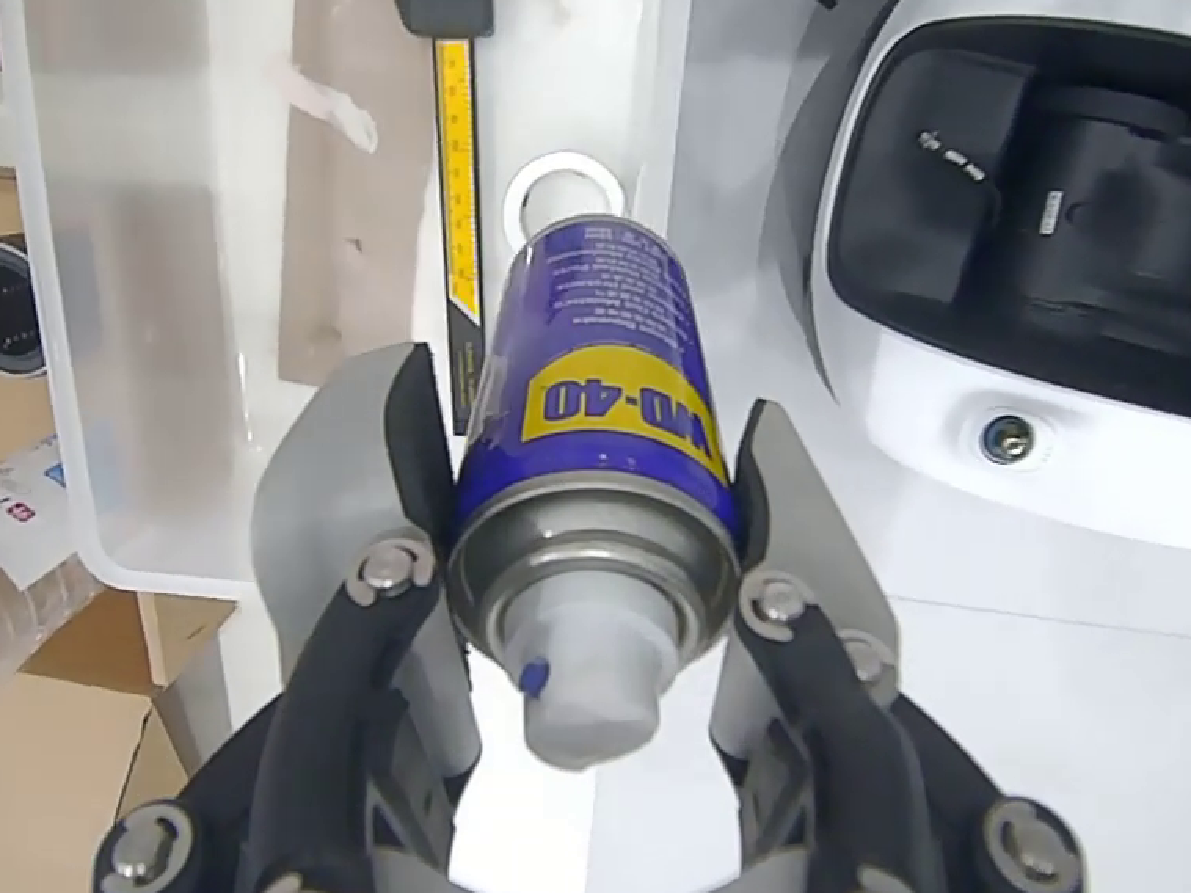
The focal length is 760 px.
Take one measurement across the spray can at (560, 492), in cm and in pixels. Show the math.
Real span ≈ 4.1 cm
Opposite edges: (455, 496), (732, 488)
Apparent span = √((732 - 455)² + (496 - 488)²) = 277 px
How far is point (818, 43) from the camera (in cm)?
90.9
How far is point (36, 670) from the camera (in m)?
0.330
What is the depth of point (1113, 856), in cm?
128.7
